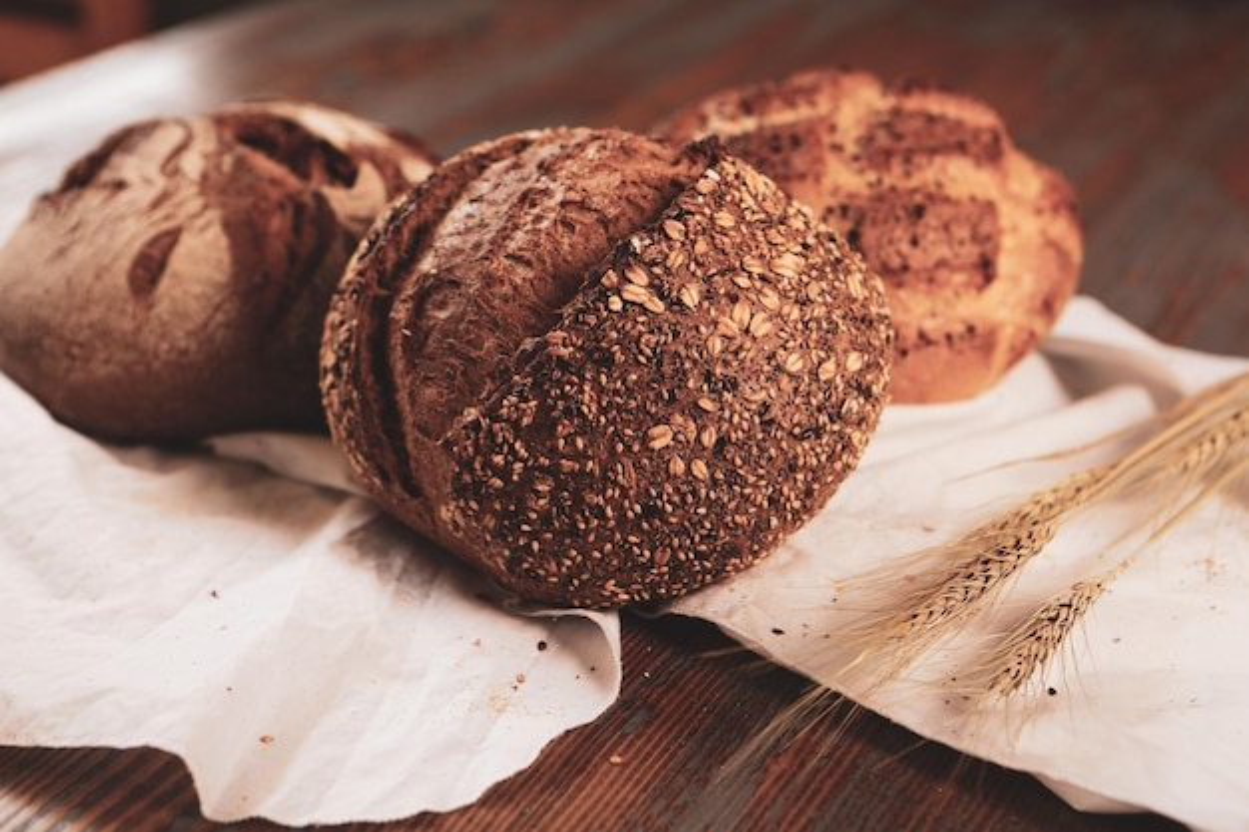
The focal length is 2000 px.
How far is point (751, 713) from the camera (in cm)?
67.5
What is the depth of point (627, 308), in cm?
65.7
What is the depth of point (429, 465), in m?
0.69
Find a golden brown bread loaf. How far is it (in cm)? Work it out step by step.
Position in the image: (605, 362)
Opposite edges: (326, 354), (884, 374)
Span in pixels = √((884 − 326)² + (374 − 354)²) = 558 px
True span ≈ 19.0 cm
Depth = focal length × true span / span in pixels = 2000 × 19.0 / 558 = 68.1 cm
